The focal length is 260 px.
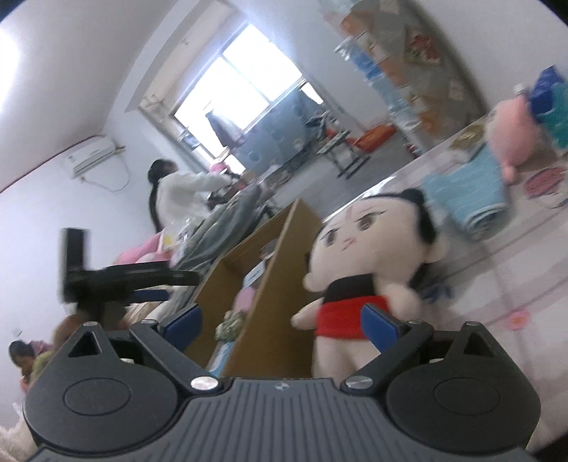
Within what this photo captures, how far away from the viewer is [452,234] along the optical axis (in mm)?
276

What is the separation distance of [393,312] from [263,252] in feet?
1.41

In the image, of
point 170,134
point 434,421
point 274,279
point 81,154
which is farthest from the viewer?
point 170,134

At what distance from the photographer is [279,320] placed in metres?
0.30

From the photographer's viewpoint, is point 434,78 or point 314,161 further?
point 314,161

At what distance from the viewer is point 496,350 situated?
0.06 m

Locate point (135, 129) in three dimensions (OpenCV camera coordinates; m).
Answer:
(-1.937, -1.482, 2.826)

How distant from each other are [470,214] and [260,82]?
3918mm

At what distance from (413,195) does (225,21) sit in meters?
3.82

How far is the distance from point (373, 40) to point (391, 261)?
638 mm

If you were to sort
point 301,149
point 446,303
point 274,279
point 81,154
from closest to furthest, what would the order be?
point 446,303, point 274,279, point 81,154, point 301,149

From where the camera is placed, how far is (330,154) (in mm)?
2114

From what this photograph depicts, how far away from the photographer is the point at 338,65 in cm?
199.9

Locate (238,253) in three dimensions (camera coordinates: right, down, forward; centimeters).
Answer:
(-10.8, 2.3, 61.8)

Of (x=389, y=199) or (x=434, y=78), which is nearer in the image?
(x=389, y=199)

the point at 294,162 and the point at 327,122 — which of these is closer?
the point at 327,122

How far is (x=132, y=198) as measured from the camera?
295.3cm

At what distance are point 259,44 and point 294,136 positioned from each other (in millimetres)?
1523

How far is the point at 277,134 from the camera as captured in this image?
380.5 cm

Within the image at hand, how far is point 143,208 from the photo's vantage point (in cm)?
300.6

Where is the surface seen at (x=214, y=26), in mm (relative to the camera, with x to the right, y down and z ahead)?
(-927, -2880, 2552)

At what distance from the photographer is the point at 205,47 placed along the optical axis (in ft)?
9.64

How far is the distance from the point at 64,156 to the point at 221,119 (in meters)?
2.25
